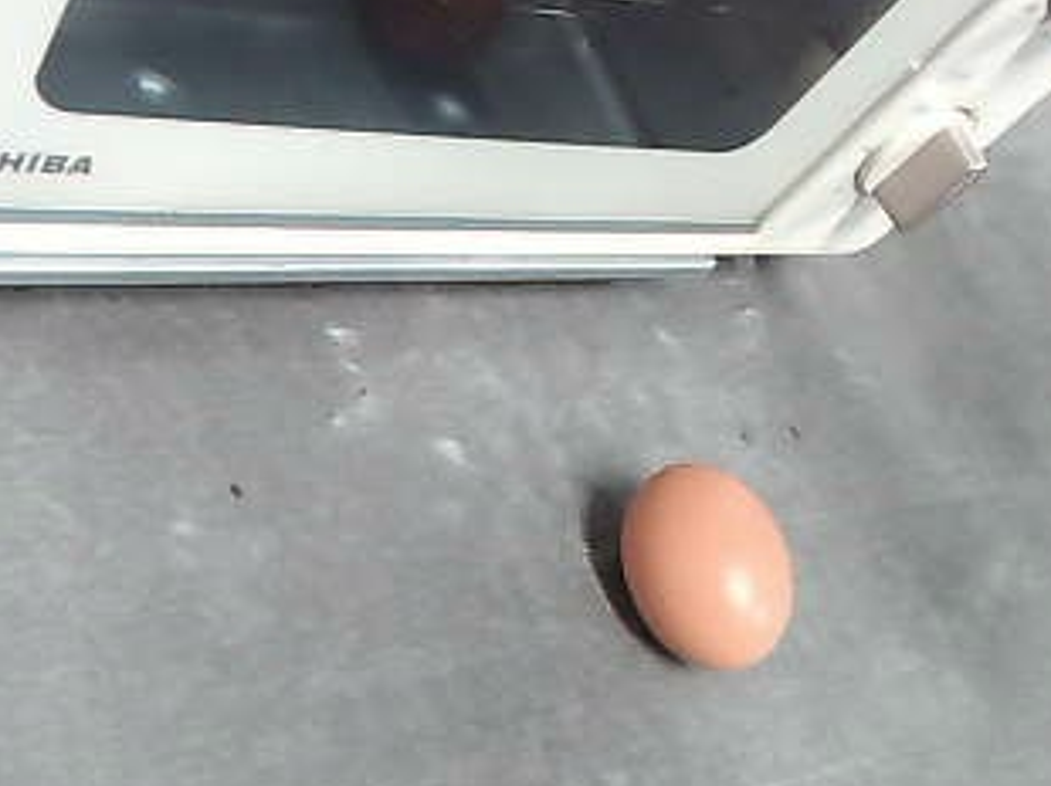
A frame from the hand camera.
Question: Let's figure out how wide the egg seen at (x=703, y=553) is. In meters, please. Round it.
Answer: 0.05 m

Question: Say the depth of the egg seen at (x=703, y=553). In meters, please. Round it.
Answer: 0.42 m

